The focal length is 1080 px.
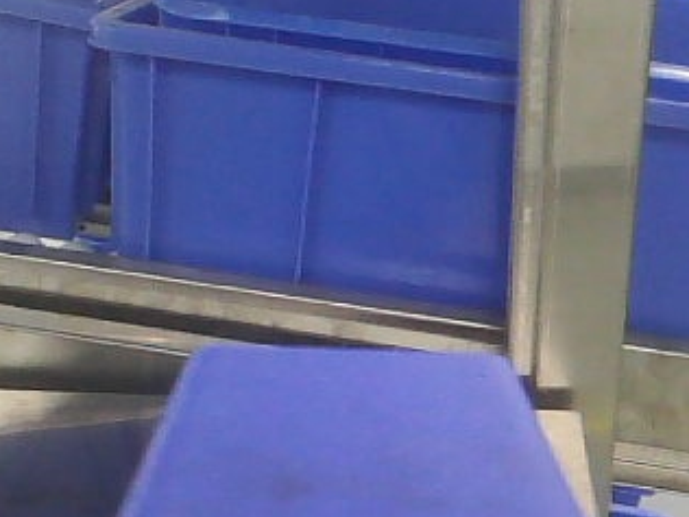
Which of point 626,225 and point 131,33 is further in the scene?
point 131,33

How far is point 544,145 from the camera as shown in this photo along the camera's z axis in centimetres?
57.5

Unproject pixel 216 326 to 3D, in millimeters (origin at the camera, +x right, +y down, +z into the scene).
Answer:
(-79, 42, 670)

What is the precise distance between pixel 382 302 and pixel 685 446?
20.9 centimetres

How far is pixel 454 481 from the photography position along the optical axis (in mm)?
94

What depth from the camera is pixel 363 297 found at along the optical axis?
26.52 inches

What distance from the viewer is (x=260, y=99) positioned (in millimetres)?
650

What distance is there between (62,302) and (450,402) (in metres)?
0.595

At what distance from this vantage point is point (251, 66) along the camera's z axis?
0.636 meters

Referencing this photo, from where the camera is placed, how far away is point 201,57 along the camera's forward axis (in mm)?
637

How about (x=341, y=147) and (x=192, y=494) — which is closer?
(x=192, y=494)

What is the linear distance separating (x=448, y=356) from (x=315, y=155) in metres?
0.544

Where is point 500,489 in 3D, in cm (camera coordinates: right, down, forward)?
(1.3, 2.0, 9.2)

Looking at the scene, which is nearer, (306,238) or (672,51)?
(306,238)

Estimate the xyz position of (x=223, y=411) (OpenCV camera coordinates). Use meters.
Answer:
(-0.012, 0.015, 0.107)

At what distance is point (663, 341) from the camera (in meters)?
0.662

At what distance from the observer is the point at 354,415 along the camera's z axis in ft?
0.348

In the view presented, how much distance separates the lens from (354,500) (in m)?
0.091

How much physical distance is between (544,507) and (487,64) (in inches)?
22.13

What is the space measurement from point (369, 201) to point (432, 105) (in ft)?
0.232

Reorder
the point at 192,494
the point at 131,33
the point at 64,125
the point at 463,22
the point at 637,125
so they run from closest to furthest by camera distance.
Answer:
the point at 192,494
the point at 637,125
the point at 131,33
the point at 64,125
the point at 463,22

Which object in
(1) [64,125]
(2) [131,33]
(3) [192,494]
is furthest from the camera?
(1) [64,125]

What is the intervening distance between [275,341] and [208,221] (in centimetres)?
8.7
